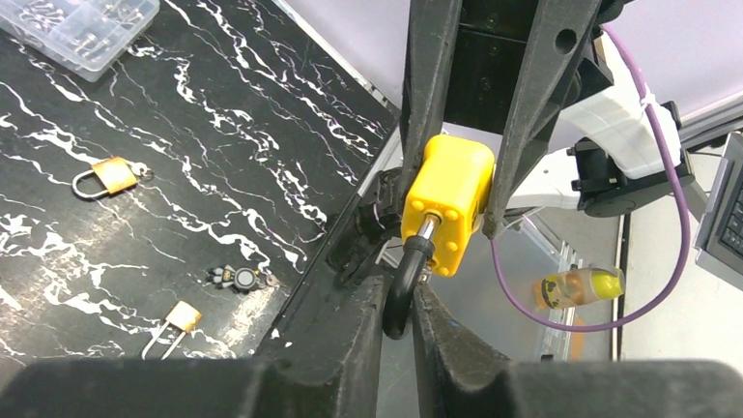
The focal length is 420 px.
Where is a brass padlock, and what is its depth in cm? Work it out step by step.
Position in the image: (121, 173)
Edge pixels: (103, 160), (116, 193)
Apparent size = sqrt((116 - 103)^2 + (193 - 160)^2) = 35 px
Real size: about 3.9 cm
Depth = focal length * real size / apparent size = 420 * 3.9 / 35 = 46.8 cm
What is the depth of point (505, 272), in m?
0.859
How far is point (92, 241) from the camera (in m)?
0.442
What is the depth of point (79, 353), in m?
0.411
